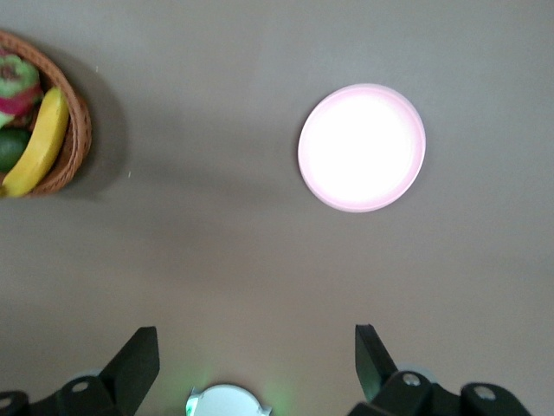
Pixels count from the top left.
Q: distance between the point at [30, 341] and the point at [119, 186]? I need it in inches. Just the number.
17.3
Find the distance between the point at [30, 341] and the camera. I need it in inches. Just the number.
28.8
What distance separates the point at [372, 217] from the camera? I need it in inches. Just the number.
22.8
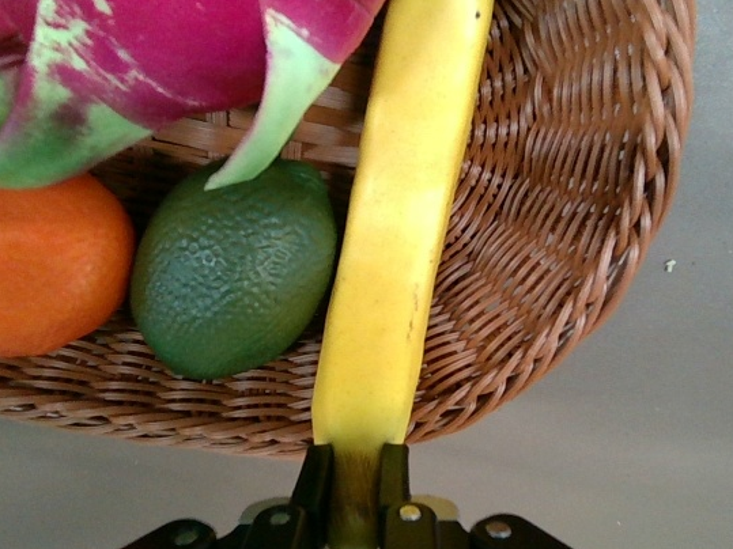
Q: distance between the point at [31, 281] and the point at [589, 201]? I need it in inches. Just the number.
6.9
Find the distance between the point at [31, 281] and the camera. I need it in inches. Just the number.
6.2
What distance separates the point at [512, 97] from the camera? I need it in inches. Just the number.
7.9
